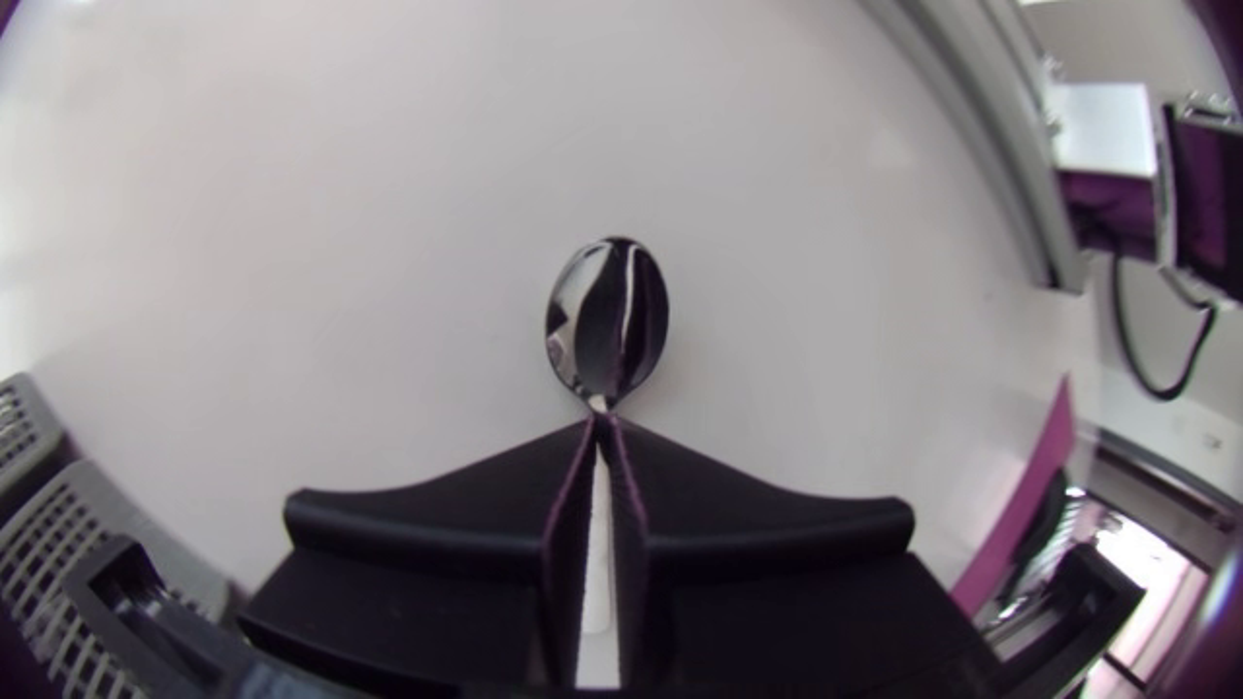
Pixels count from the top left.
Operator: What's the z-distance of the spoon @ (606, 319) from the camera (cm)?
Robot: 9.9
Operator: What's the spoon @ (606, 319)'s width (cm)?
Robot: 2.8
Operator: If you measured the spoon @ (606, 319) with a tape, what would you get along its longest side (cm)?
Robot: 4.0
